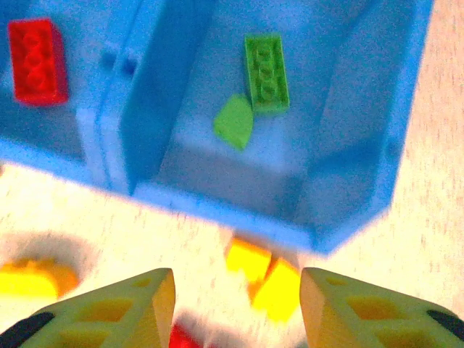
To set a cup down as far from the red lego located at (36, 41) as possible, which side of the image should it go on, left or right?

right

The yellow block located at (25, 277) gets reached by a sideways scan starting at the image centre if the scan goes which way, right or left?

left

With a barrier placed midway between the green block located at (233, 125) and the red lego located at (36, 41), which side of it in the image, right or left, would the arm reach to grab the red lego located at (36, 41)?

left

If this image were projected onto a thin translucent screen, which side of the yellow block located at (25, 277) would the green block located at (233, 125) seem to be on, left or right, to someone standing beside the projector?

right

